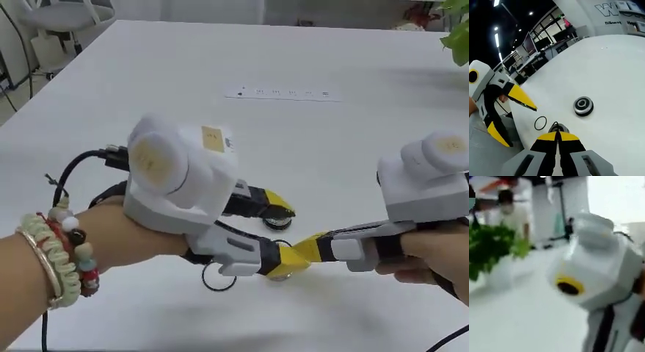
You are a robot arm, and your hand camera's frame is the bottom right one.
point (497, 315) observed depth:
0.530m
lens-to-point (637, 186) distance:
4.624m
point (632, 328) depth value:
0.134m
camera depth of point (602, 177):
4.913m
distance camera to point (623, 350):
0.127m
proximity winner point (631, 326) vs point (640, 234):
Point (631, 326)
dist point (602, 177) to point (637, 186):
0.976m
